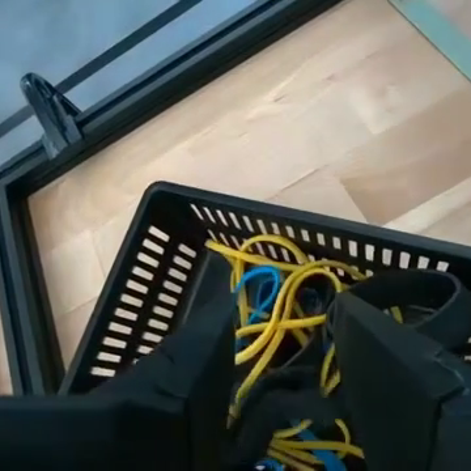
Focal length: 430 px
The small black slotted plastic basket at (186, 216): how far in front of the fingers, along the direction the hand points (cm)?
~10.1 centimetres
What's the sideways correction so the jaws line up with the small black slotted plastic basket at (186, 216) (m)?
0.039 metres to the left
